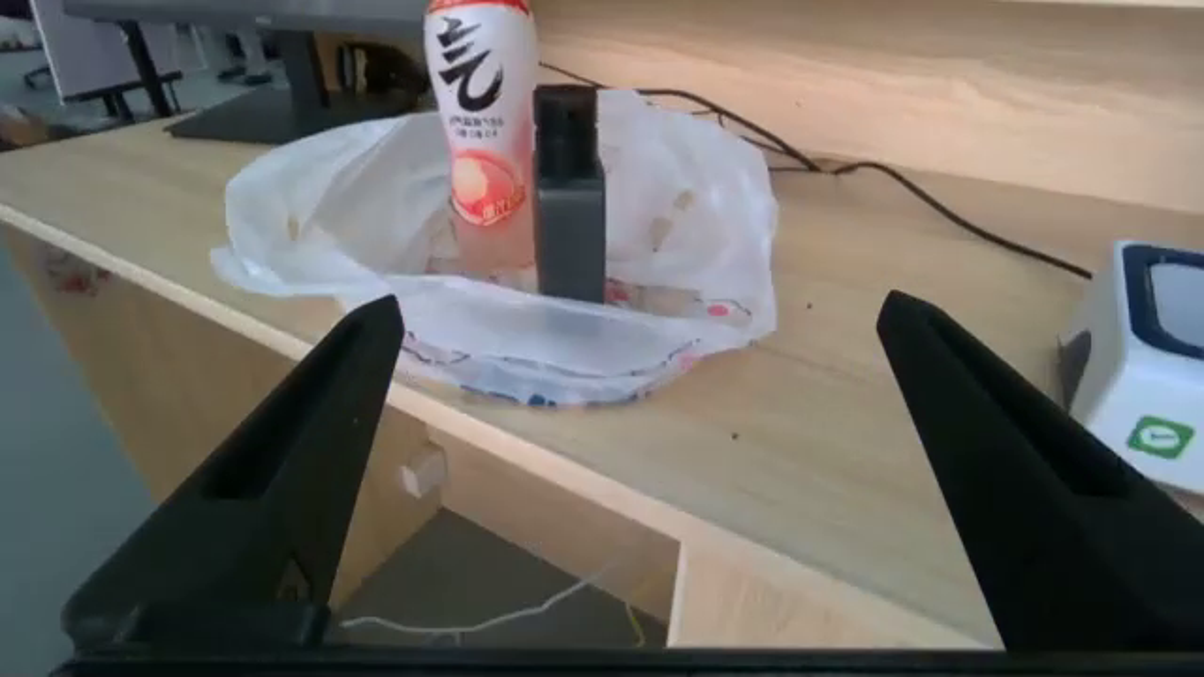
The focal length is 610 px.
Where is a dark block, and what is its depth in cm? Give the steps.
Location: (570, 188)
Opposite edges: (536, 194), (604, 193)
Apparent span = sqrt((604 - 536)**2 + (194 - 193)**2) = 68 px
Physical span ~ 3.3 cm
Distance = focal length * physical span / apparent span = 610 * 3.3 / 68 = 29.6 cm
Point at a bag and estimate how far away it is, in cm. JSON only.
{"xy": [563, 309], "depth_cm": 31.0}
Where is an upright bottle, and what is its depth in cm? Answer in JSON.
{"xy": [478, 130], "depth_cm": 36.3}
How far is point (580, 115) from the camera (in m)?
0.298
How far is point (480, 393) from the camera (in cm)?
32.7
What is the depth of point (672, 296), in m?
0.362
